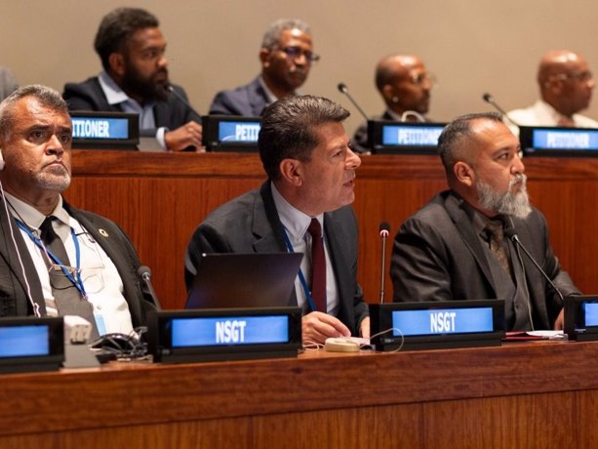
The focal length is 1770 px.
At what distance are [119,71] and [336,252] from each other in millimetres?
2959

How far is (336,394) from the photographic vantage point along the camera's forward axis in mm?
3425

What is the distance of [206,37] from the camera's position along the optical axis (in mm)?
9243

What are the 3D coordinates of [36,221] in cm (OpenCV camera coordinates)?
(-66, -1, 447)

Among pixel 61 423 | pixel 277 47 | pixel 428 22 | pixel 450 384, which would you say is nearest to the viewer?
pixel 61 423

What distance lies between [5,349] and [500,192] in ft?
8.26

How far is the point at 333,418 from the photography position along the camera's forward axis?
3431mm

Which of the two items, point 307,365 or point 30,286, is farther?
point 30,286

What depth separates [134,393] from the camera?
3134mm

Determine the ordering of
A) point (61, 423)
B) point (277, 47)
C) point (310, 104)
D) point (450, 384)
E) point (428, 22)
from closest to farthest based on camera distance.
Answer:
point (61, 423)
point (450, 384)
point (310, 104)
point (277, 47)
point (428, 22)

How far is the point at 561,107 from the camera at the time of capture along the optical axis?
9310 millimetres

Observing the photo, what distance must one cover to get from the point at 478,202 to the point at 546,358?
1.60 m

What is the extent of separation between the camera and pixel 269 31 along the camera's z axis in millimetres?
8418

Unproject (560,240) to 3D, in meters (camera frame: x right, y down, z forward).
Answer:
(0.97, 0.06, 6.58)

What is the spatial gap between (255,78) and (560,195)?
2.45 meters

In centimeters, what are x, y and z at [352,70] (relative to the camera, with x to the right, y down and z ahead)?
(30, -85, 980)

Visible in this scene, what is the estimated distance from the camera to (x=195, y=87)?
9.24 metres

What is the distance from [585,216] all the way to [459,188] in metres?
1.40

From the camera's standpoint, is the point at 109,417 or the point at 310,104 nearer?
the point at 109,417

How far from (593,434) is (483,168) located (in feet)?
5.42

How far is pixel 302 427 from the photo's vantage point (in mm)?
3383

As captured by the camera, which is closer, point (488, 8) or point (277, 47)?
point (277, 47)

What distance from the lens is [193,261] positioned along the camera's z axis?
4.66m
